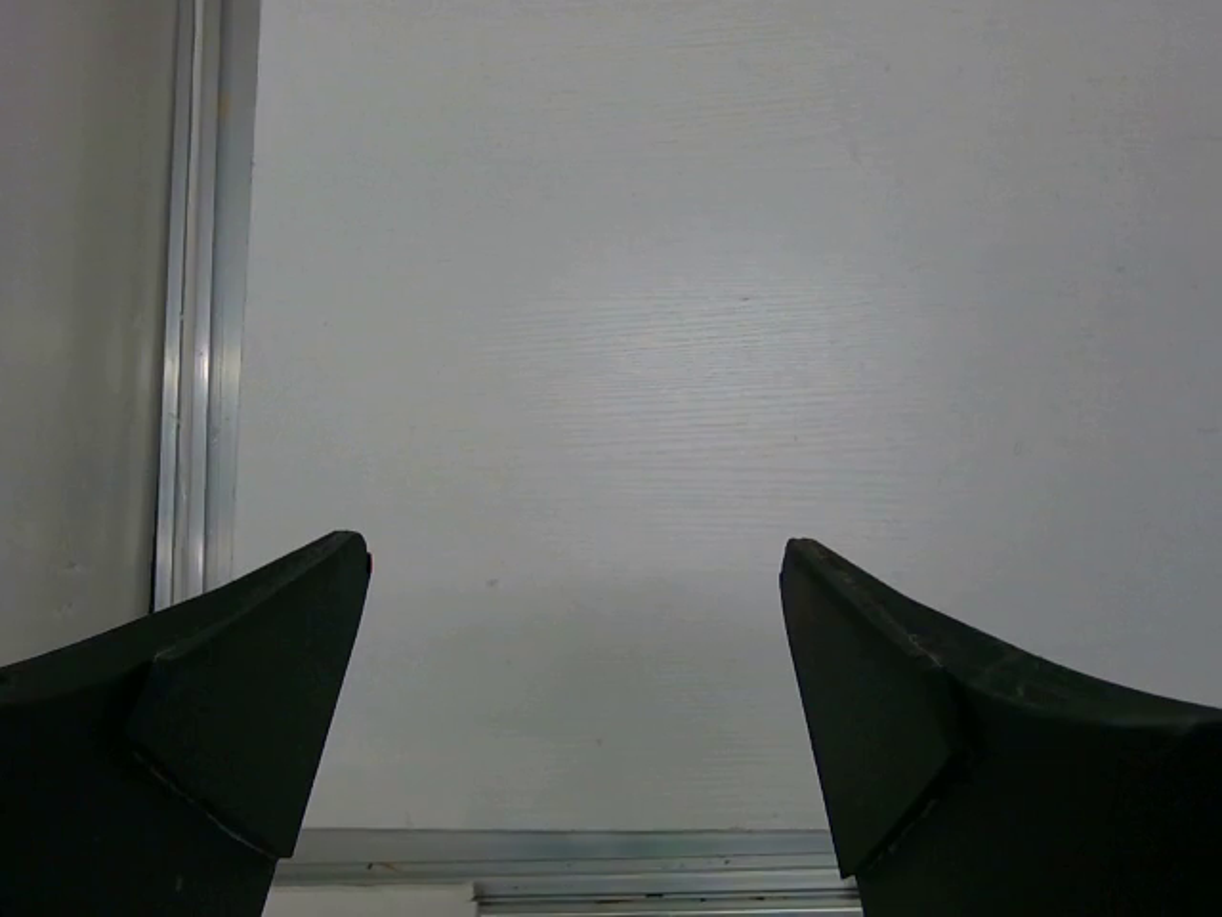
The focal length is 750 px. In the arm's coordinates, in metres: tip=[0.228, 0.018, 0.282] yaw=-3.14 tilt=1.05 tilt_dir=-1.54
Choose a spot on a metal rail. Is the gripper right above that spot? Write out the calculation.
Metal rail: pixel (201, 287)
Going straight down, the gripper lands at: (610, 576)
Gap right in the image ≈ -0.253 m
Gap up in the image ≈ 0.174 m
Image right, in the arm's axes = (cos(yaw), sin(yaw)) = (cos(-3.14), sin(-3.14)) = (-1.000, -0.002)
Image up, in the arm's axes = (-sin(yaw), cos(yaw)) = (0.002, -1.000)
Move = gap right · image right + gap up · image up = -0.253 · (-1.000, -0.002) + 0.174 · (0.002, -1.000) = (0.253, -0.173) m
Goal = tip + move = (0.228, 0.018) + (0.253, -0.173) = (0.481, -0.155) m
Length of the move = √(0.253² + (-0.173)²) = 0.306 m
Lined up (within 0.02 m)? 0.306 ≥ 0.02, so no
